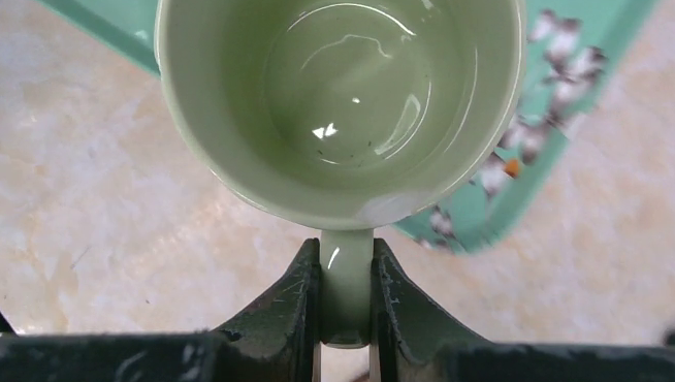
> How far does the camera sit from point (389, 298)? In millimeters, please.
The range from the camera to point (389, 298) is 91 millimeters.
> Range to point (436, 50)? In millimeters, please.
Point (436, 50) appears at a camera distance of 136 millimeters.
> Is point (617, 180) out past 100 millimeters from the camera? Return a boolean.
true
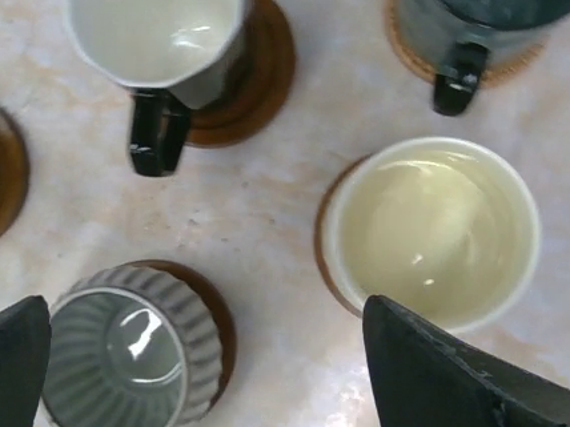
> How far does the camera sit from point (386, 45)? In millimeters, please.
The range from the camera to point (386, 45) is 368 millimeters.
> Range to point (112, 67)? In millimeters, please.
Point (112, 67) appears at a camera distance of 259 millimeters.
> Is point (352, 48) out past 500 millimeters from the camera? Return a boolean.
false
